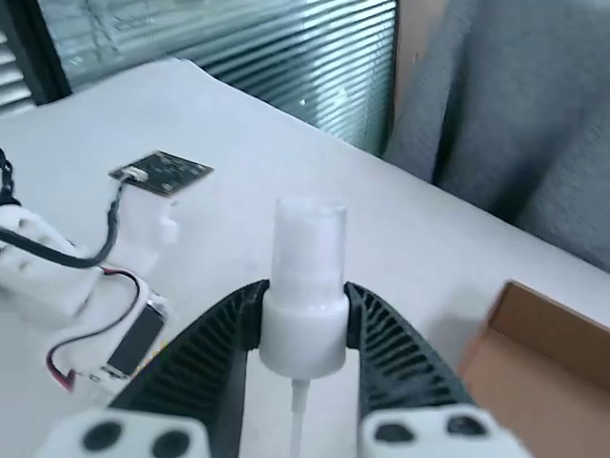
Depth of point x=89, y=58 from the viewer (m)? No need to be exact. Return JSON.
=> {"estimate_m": 0.62}
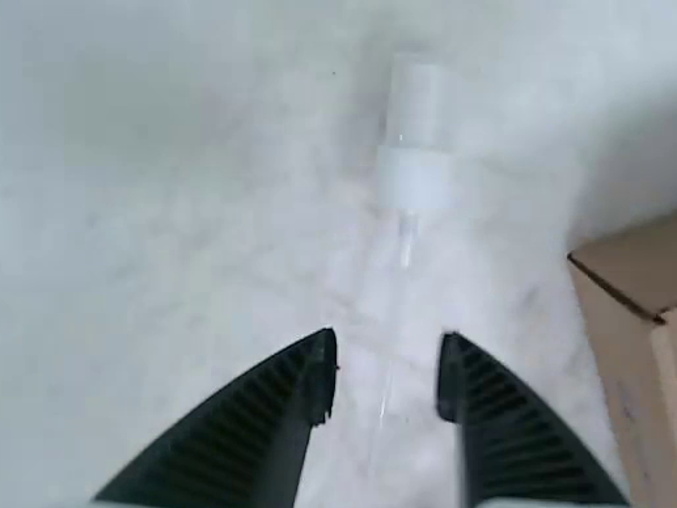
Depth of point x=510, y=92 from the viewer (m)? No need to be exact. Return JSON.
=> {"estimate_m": 0.17}
